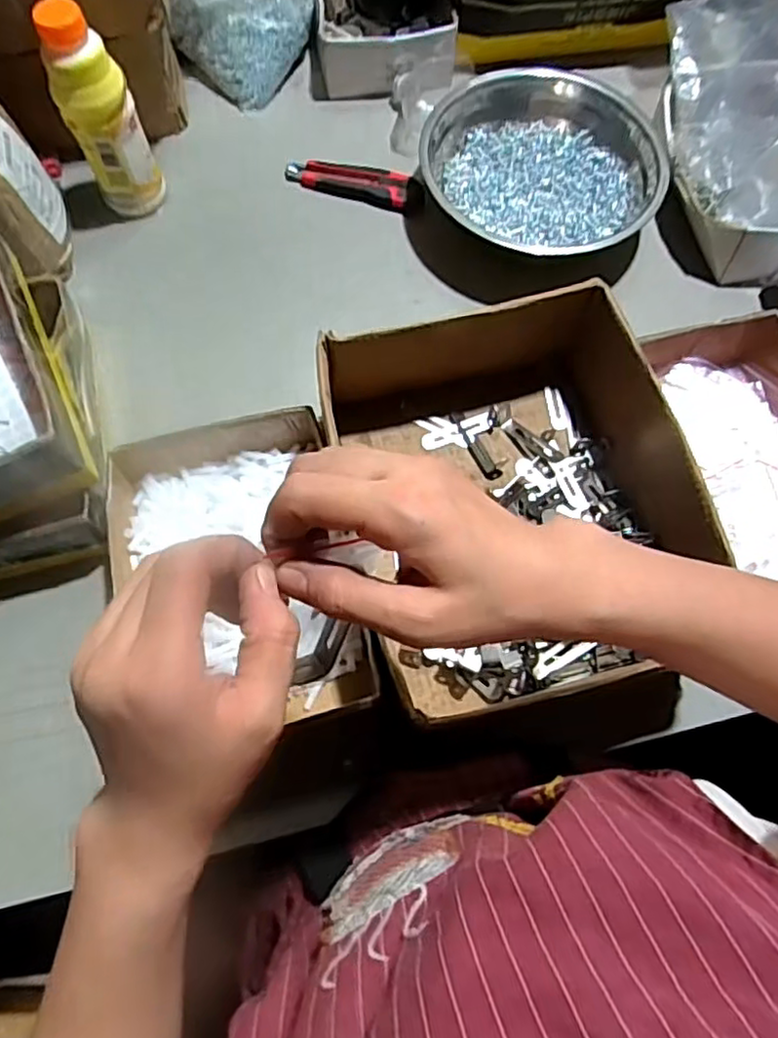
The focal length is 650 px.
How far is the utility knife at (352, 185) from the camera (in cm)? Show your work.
Opposite edges: (288, 164), (418, 199)
True size parallel to the image plane ~ 15.2 cm
Size in the image = sqrt((418 - 288)**2 + (199 - 164)**2) = 135 px
Distance = focal length * true size / size in the image = 650 * 15.2 / 135 = 73.2 cm
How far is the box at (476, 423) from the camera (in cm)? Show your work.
Opposite edges: (475, 312), (579, 692)
True size parallel to the image plane ~ 32.7 cm
Size in the image = sqrt((579 - 475)**2 + (692 - 312)**2) = 394 px
Distance = focal length * true size / size in the image = 650 * 32.7 / 394 = 53.9 cm
